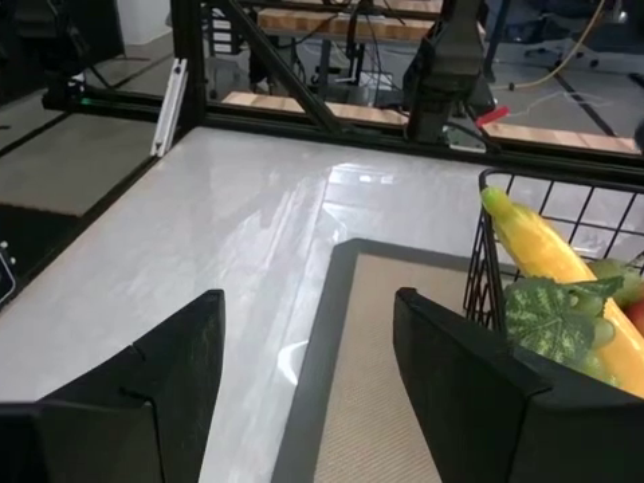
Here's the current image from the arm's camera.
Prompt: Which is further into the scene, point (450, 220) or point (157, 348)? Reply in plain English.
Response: Probably point (450, 220).

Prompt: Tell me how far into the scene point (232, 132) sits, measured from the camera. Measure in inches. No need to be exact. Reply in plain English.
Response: Approximately 27 in.

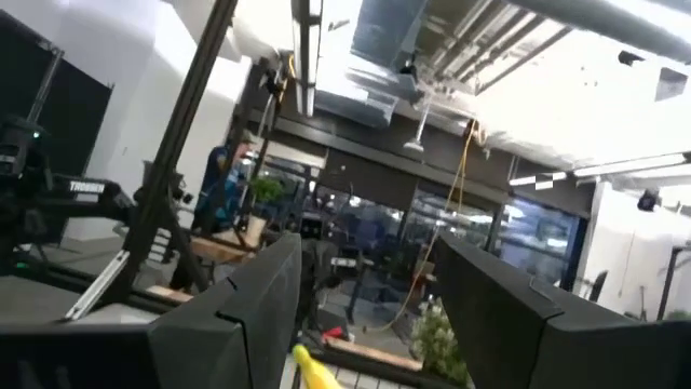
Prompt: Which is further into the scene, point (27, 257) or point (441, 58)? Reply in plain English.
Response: Probably point (441, 58).

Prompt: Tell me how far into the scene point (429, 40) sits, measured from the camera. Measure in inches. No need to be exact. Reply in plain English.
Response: Approximately 130 in.

